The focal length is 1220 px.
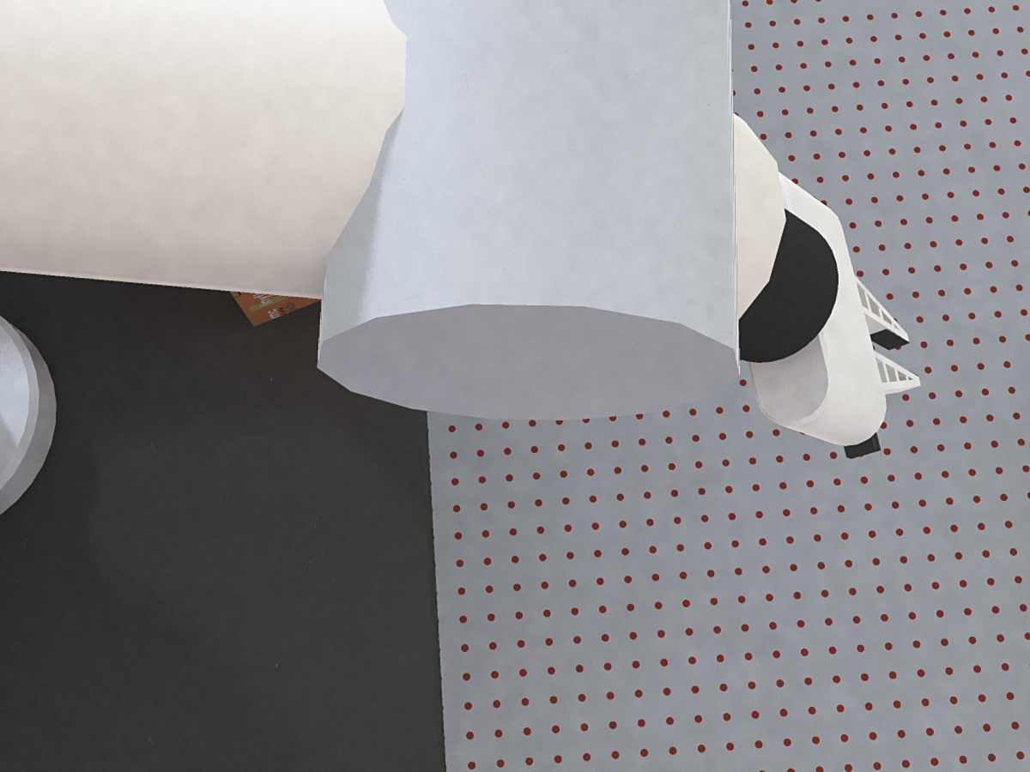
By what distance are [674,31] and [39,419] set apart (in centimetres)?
52.0

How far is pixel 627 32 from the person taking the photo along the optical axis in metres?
0.29

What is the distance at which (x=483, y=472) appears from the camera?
1622 millimetres

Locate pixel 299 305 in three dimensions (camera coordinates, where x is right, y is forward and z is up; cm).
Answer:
(-13.0, 74.0, 4.9)

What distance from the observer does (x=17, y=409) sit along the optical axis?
0.69 meters

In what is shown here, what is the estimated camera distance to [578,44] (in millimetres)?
282

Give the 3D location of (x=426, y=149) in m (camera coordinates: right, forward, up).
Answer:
(-0.021, 0.282, 0.055)

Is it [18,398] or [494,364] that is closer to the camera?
[494,364]

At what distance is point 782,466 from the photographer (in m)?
1.62

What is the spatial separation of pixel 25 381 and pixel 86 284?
8.1 centimetres

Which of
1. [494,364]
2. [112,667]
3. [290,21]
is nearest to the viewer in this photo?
[290,21]

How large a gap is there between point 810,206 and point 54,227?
28.5cm

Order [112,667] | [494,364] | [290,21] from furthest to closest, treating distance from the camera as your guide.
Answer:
[112,667]
[494,364]
[290,21]

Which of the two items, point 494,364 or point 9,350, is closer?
point 494,364

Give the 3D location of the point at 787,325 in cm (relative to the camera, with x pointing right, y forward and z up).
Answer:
(9.3, 41.5, 2.1)

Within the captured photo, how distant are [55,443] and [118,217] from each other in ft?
1.54

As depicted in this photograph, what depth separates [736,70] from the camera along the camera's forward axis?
1774mm

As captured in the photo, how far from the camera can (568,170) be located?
10.78 inches

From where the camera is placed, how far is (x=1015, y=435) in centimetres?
163.3

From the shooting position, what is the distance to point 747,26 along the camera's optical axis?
1793 mm

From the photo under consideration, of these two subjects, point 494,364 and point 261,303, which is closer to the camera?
point 494,364

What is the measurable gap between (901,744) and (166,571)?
1128 millimetres

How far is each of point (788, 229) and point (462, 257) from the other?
16.8 centimetres
